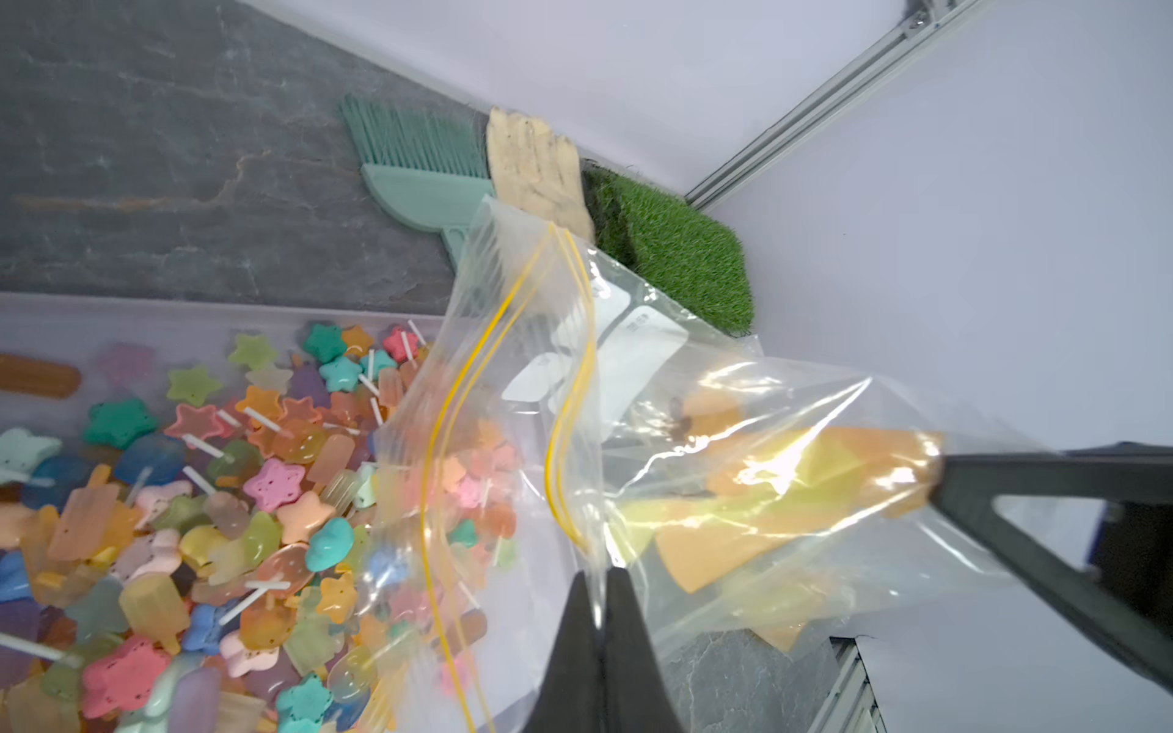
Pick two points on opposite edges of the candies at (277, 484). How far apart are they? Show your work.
Real size ≈ 2.3 cm
Edge pixels: (261, 469), (293, 500)
Size in pixels = √((293 - 261)² + (500 - 469)²) = 45 px
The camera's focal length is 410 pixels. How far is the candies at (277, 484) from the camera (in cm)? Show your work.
Distance = focal length · real size / size in pixels = 410 · 2.3 / 45 = 21.0 cm
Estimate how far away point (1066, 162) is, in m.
0.461
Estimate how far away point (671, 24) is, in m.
0.465
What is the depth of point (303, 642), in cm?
20.5
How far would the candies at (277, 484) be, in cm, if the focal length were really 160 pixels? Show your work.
Distance = focal length · real size / size in pixels = 160 · 2.3 / 45 = 8.2 cm
